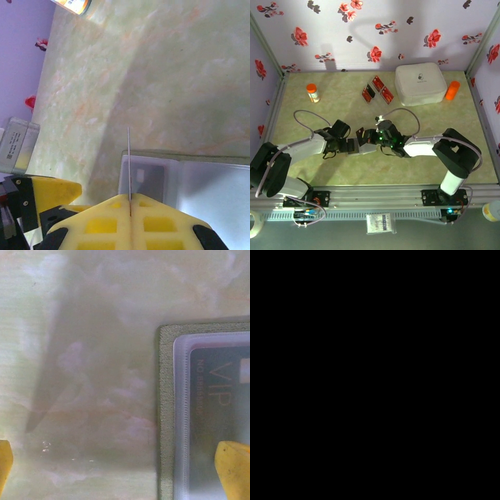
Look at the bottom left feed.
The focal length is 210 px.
[request] Q: Based on the wrist camera image, which vertical direction must the end effector shift to point directly at the dark card seen at (227, 390)?
[reply] Up.
[request] How far must I translate sideways so my jaws align with the dark card seen at (227, 390)? Round it.
[reply] Right by 2 inches.
